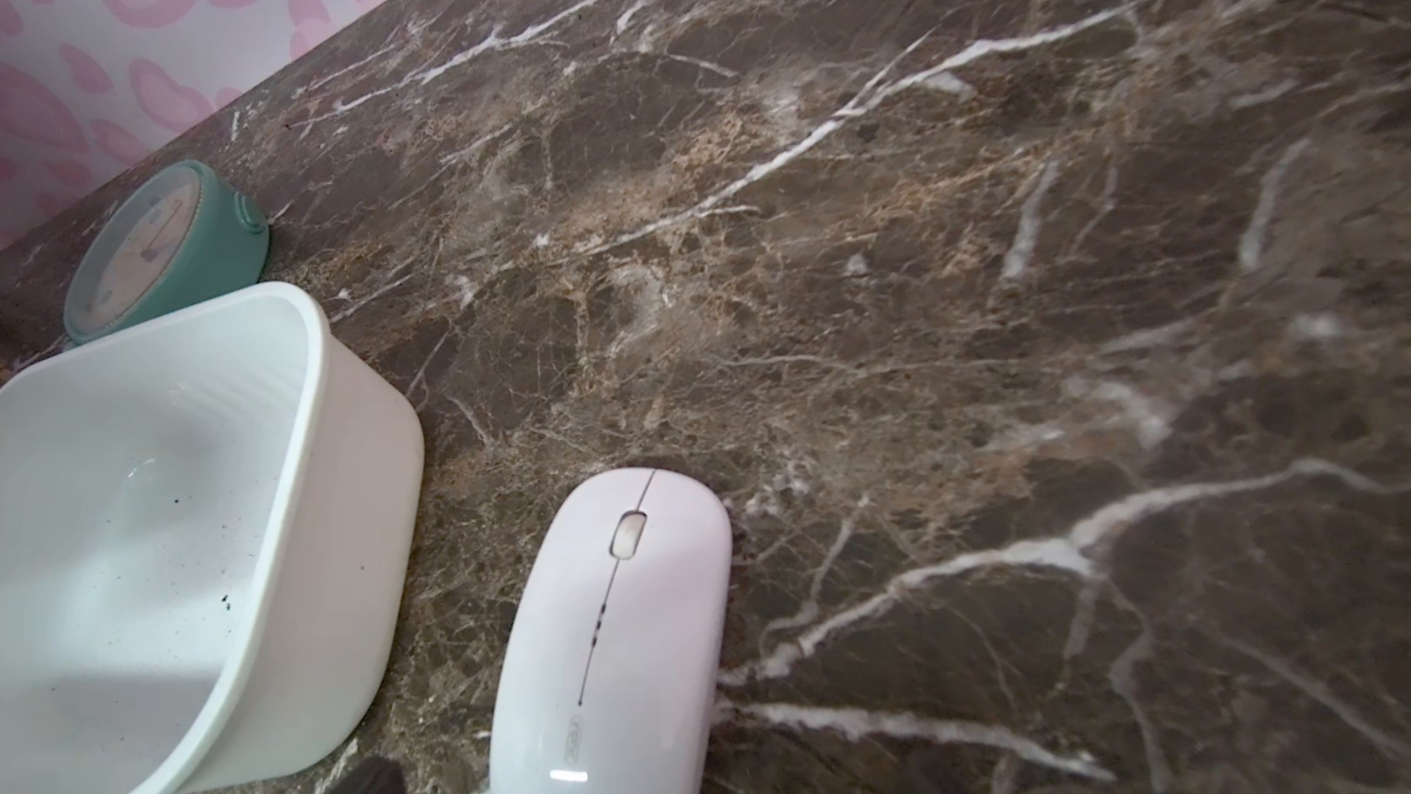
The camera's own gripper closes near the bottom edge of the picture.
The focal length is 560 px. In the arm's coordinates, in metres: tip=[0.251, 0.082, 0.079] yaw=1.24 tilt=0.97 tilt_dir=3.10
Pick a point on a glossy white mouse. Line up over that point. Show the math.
Glossy white mouse: at (608, 674)
Spot straight below the gripper: (738, 780)
Gap right in the image ≈ -0.024 m
Gap up in the image ≈ 0.024 m
Image right, in the arm's axes = (cos(yaw), sin(yaw)) = (cos(1.24), sin(1.24)) = (0.325, 0.946)
Image up, in the arm's axes = (-sin(yaw), cos(yaw)) = (-0.946, 0.325)
Move = gap right × image right + gap up × image up = -0.024 × (0.325, 0.946) + 0.024 × (-0.946, 0.325) = (-0.031, -0.015) m
New position = tip + move = (0.251, 0.082) + (-0.031, -0.015) = (0.220, 0.067) m
Distance to move = √((-0.031)² + (-0.015)²) = 0.034 m
Lined up before moving (within 0.02 m)? 0.034 ≥ 0.02, so no
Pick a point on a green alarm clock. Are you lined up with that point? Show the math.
Green alarm clock: at (181, 247)
Spot straight below the gripper: (738, 780)
Gap right in the image ≈ -0.288 m
Gap up in the image ≈ 0.245 m
Image right, in the arm's axes = (cos(yaw), sin(yaw)) = (cos(1.24), sin(1.24)) = (0.325, 0.946)
Image up, in the arm's axes = (-sin(yaw), cos(yaw)) = (-0.946, 0.325)
Move = gap right × image right + gap up × image up = -0.288 × (0.325, 0.946) + 0.245 × (-0.946, 0.325) = (-0.325, -0.193) m
New position = tip + move = (0.251, 0.082) + (-0.325, -0.193) = (-0.074, -0.111) m
Distance to move = √((-0.325)² + (-0.193)²) = 0.378 m
Lined up (within 0.02 m)? 0.378 ≥ 0.02, so no
